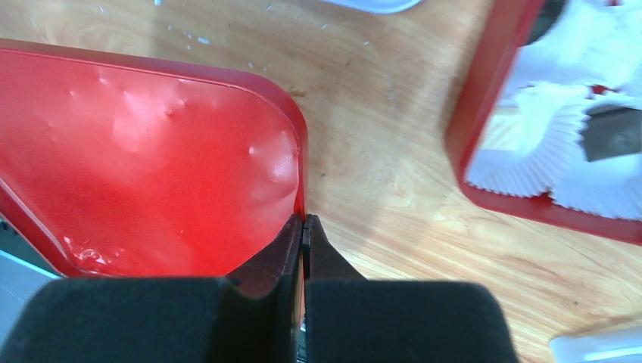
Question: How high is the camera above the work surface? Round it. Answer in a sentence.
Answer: The camera is 23 centimeters above the work surface.

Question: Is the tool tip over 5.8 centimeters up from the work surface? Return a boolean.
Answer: true

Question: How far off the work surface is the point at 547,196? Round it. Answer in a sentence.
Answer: Relative to the work surface, the height of the point at 547,196 is 3 centimeters.

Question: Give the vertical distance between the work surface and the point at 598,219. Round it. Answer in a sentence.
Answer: Measured up from the work surface, the point at 598,219 is at 4 centimeters.

